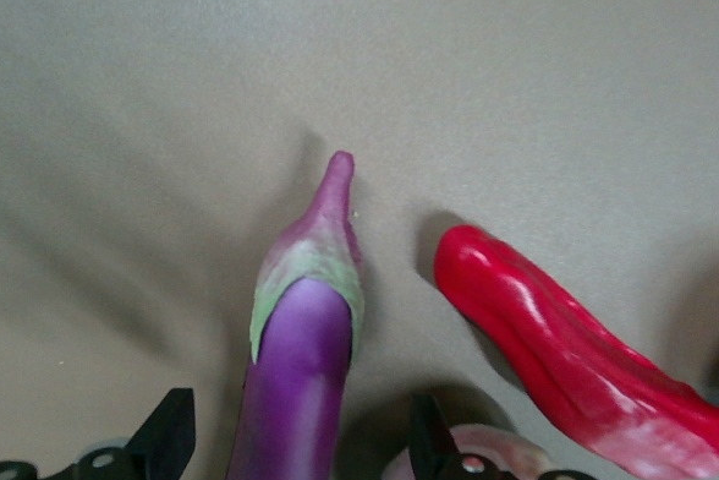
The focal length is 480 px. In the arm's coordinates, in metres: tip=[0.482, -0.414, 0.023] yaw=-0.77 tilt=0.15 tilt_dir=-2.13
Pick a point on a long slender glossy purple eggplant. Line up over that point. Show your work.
Long slender glossy purple eggplant: at (290, 404)
Going straight down, the gripper lands at: (301, 428)
Gap right in the picture ≈ -0.003 m
Gap up in the picture ≈ 0.013 m
Picture right, in the arm's axes = (cos(yaw), sin(yaw)) = (cos(-0.77), sin(-0.77)) = (0.718, -0.696)
Picture up, in the arm's axes = (-sin(yaw), cos(yaw)) = (0.696, 0.718)
Move = gap right · picture right + gap up · picture up = -0.003 · (0.718, -0.696) + 0.013 · (0.696, 0.718) = (0.007, 0.011) m
New position = tip + move = (0.482, -0.414) + (0.007, 0.011) = (0.489, -0.403) m
Distance to move = √(0.007² + 0.011²) = 0.013 m
Lined up before the move (within 0.02 m)? 0.013 < 0.02, so yes
